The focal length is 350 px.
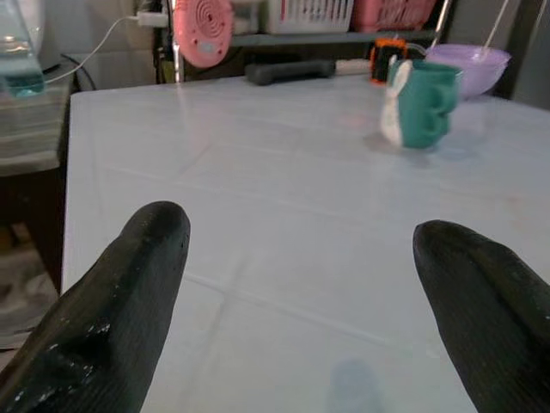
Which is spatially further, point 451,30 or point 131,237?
point 451,30

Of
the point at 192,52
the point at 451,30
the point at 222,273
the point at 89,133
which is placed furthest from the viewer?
the point at 451,30

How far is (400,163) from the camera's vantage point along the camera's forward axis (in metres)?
0.397

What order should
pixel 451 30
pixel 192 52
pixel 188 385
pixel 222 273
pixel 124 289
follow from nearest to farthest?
pixel 124 289
pixel 188 385
pixel 222 273
pixel 192 52
pixel 451 30

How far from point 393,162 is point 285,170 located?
12.8cm

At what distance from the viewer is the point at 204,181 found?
1.140 ft

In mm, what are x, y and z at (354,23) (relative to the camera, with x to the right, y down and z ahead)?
(203, -476, 896)

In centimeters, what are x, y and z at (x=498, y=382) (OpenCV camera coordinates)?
(4.3, 3.4, 6.6)

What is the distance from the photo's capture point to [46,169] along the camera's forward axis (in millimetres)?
412

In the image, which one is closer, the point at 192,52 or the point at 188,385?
the point at 188,385

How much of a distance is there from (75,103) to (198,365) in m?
0.595

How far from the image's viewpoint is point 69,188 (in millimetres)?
335

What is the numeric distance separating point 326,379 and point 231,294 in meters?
0.076

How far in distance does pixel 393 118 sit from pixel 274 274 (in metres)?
0.276

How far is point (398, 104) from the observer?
403 mm

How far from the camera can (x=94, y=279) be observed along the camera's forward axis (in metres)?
0.065

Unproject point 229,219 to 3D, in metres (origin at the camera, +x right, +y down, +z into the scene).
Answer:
(-0.039, 0.011, 0.290)

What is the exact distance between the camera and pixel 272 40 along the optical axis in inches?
31.10

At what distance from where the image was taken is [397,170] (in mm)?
380

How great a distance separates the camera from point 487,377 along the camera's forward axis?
6.9cm

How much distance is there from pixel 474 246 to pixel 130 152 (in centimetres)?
40.4

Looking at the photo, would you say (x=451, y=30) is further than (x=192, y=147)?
Yes

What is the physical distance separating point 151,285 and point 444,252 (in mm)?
69
